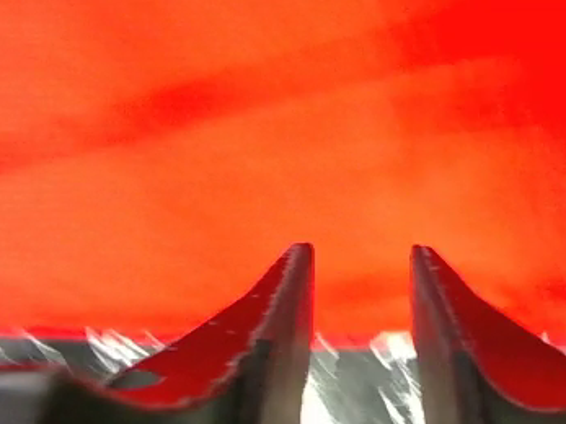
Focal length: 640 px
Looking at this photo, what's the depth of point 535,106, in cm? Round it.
21 cm or so.

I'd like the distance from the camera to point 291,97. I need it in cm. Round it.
The depth is 26 cm.

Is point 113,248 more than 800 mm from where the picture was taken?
no

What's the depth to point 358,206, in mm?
Roughly 264 mm from the viewpoint.

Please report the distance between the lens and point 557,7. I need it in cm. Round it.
Its depth is about 20 cm.

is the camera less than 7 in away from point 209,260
no

